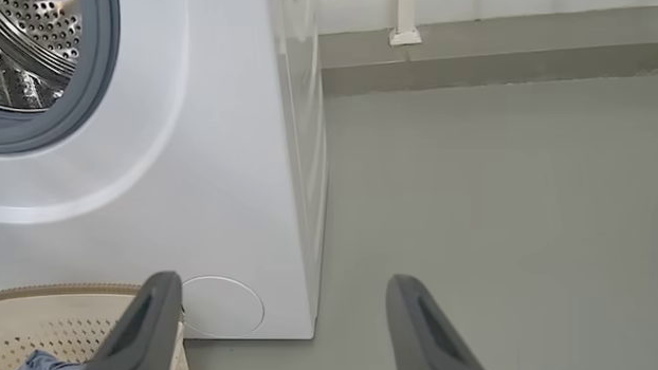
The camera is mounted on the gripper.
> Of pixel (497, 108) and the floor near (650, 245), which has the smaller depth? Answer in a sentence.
Out of pixel (497, 108) and the floor near (650, 245), closest to the camera is the floor near (650, 245).
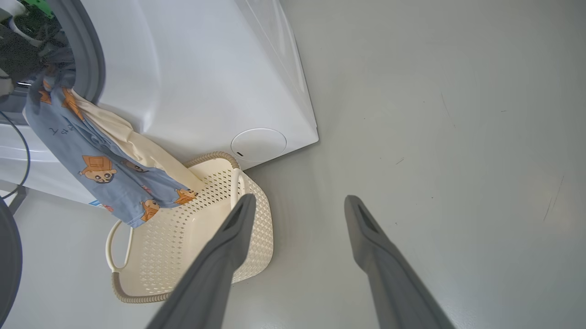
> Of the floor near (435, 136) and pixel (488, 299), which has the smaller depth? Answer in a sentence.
Out of the floor near (435, 136) and pixel (488, 299), closest to the camera is pixel (488, 299).
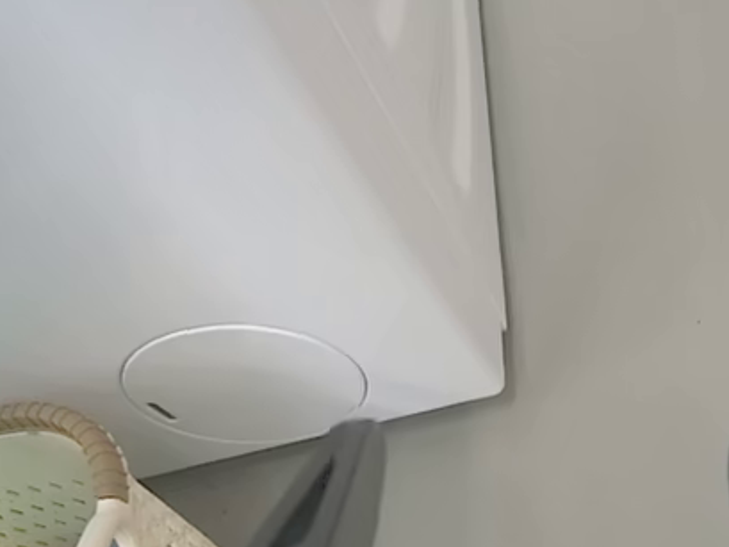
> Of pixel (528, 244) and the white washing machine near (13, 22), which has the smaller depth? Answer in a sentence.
Out of pixel (528, 244) and the white washing machine near (13, 22), closest to the camera is the white washing machine near (13, 22).
